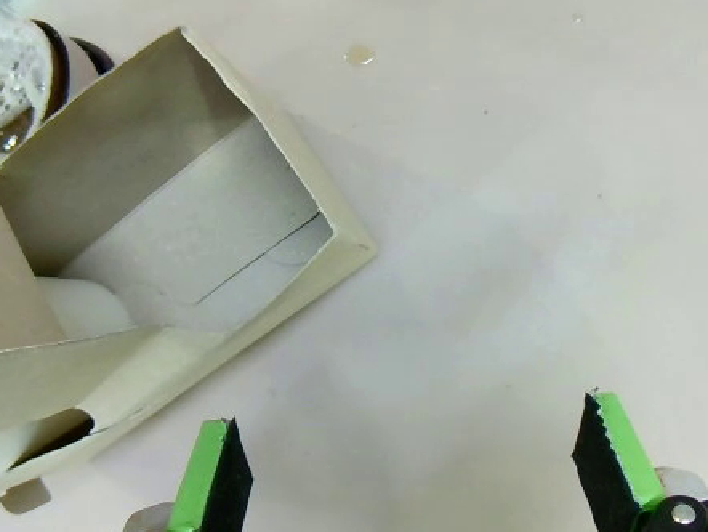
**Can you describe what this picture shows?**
An open, pale cardboard box with a white rounded object inside sits on a light surface, with two green and black gripper fingers at the bottom and a partly visible shiny item at the upper left.

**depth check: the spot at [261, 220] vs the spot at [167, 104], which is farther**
The spot at [261, 220].

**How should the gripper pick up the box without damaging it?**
Grip one of its thin walls gently so the cardboard doesn't crush or bend.

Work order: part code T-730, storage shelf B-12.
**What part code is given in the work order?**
T-730

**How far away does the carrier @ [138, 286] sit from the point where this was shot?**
0.261 metres.

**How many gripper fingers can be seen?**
There are two gripper fingers.

